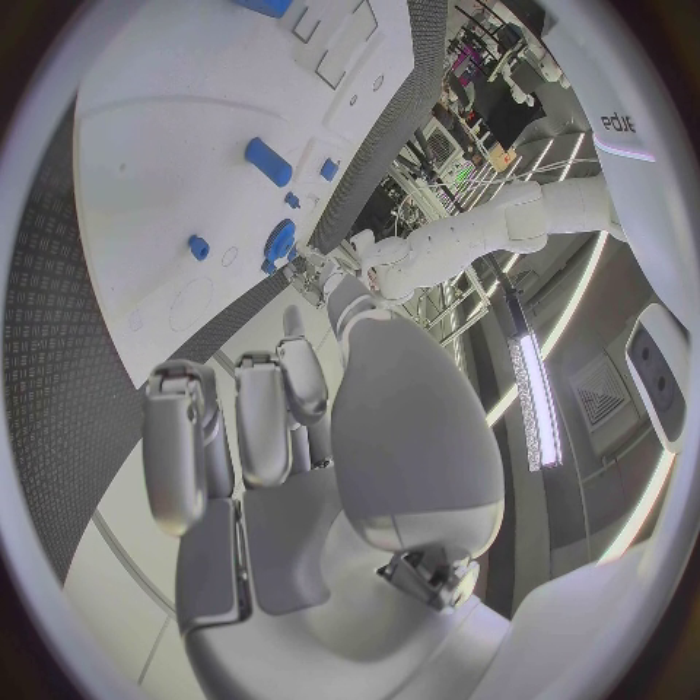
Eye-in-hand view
[request] Work out which of the spot at (216, 175) and the blue gear near (280, 238) is closer to the camera.
[reply] The spot at (216, 175).
[request] please estimate depth for the spot at (231, 206)
A rough figure will do.
[reply] 6 in.
[request] Relative to the camera, is the spot at (258, 304) farther off than the spot at (184, 203)?
[reply] Yes.
[request] Which is farther from the spot the photo was taken from, the spot at (280, 177) or the spot at (323, 165)?
[reply] The spot at (323, 165).
[request] Please tell me the depth of the spot at (204, 305) as seen from the camera. A rough figure will do.
[reply] 9 in.
[request] What's the 3D distance the spot at (184, 203) to the blue gear near (280, 238)? A rough figure will do.
[reply] 7 in.
[request] What's the as-the-crow-flies distance from the spot at (231, 206) to the spot at (204, 305)? A rough figure will do.
[reply] 5 in.
